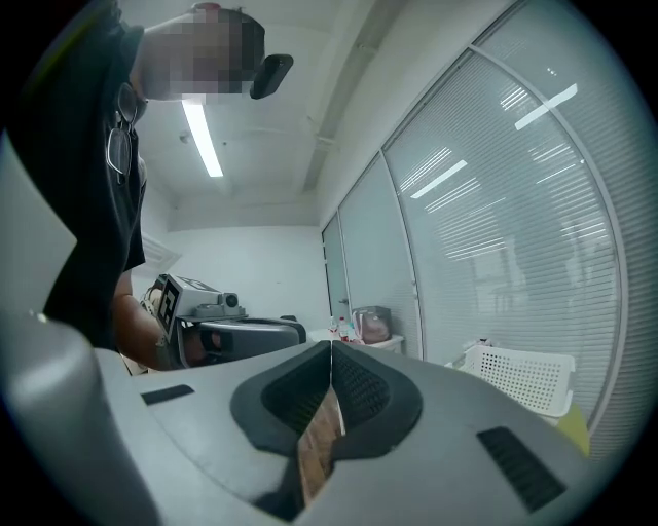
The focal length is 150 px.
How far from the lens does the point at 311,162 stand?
8.438ft

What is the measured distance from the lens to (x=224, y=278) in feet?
7.90

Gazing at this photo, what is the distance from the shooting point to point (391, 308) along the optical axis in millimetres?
1226

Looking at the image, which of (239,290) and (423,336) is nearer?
(423,336)

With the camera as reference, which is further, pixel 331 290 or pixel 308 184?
pixel 308 184

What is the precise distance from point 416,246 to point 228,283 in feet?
9.22

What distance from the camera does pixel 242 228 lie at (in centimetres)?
265.5

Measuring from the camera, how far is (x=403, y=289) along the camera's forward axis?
1.09m

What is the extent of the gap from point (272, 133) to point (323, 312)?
3062 mm

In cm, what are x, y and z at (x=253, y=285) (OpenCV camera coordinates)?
(-134.8, 39.5, 252.1)

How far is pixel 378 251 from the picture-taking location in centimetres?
136.4

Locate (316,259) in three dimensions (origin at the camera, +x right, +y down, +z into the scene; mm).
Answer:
(-278, -57, 2895)

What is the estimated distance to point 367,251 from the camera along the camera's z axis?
1.54 meters

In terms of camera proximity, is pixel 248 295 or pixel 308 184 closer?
pixel 248 295

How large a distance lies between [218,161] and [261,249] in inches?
62.34

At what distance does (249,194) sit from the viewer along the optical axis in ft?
9.25

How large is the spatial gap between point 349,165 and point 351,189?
12.61 inches

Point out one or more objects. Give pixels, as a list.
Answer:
- basket (518,378)
